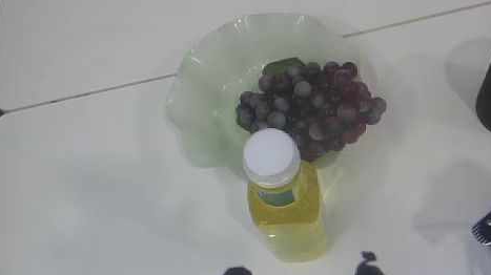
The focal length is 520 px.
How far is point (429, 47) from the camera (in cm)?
62.9
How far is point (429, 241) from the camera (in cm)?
53.0
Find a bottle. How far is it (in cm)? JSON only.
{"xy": [284, 189], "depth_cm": 38.8}
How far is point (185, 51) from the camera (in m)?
0.675
